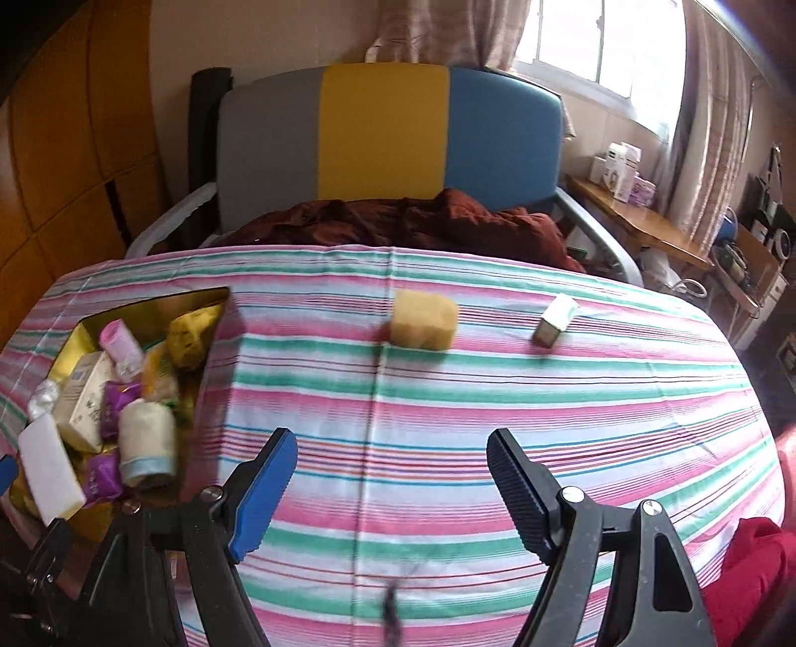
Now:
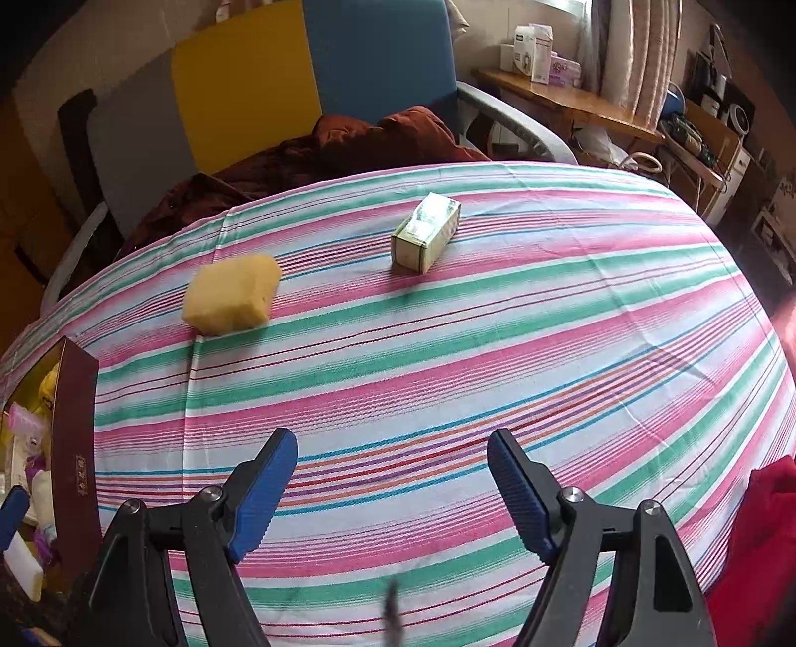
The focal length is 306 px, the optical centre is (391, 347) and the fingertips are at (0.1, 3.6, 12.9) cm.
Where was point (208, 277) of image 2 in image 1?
[411, 300]
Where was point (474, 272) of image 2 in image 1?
[580, 355]
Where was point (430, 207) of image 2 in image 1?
[561, 304]
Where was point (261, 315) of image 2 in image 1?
[447, 343]
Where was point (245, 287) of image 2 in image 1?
[445, 319]
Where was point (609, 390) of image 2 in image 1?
[647, 446]
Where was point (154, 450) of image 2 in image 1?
[330, 420]
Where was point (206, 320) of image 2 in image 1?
[409, 332]
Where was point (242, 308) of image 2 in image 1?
[442, 333]
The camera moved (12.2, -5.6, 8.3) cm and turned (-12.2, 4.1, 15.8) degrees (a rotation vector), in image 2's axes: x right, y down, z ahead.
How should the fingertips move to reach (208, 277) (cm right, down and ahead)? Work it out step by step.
Match in image 1: (411, 300)
Lens distortion: too large to triangulate
Depth ≈ 20.6 cm
Right of the camera ≈ -14.5 cm
Down from the camera ≈ -5.5 cm
Offset = (right, down, depth) - fingertips = (-14.5, -5.5, 20.6) - (0.1, 3.6, 12.9) = (-14.6, -9.1, 7.7) cm
Is that point where the fingertips would close? no
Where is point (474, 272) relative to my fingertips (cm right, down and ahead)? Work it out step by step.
Match in image 1: (580, 355)
Lens distortion: too large to triangulate
Depth ≈ 24.0 cm
Right of the camera ≈ 6.8 cm
Down from the camera ≈ -6.2 cm
Offset = (right, down, depth) - fingertips = (6.8, -6.2, 24.0) - (0.1, 3.6, 12.9) = (6.7, -9.8, 11.1) cm
Is that point where the fingertips would close? no
